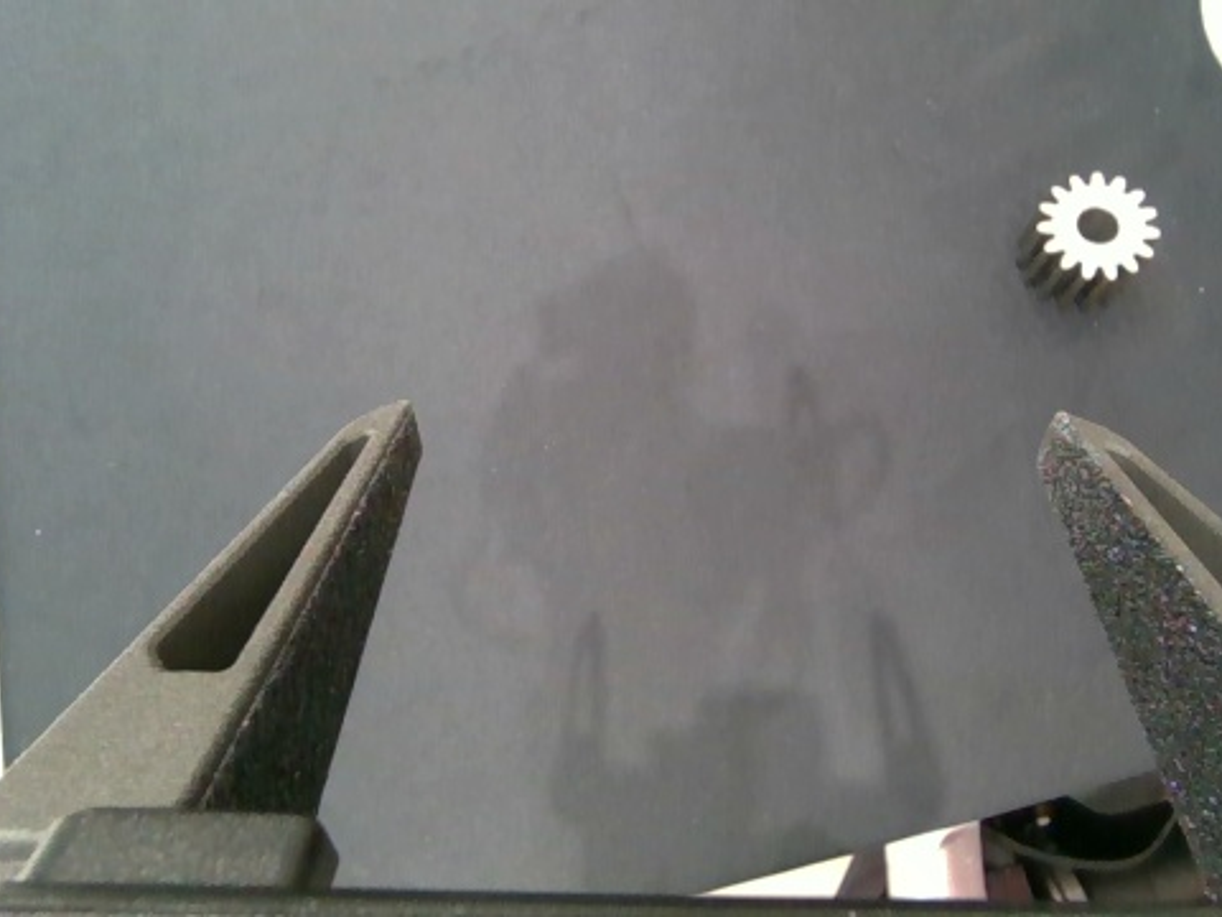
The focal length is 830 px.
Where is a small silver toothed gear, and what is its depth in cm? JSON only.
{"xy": [1083, 245], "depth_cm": 29.3}
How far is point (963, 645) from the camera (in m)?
0.291
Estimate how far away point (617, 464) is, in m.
0.316
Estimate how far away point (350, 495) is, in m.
0.098
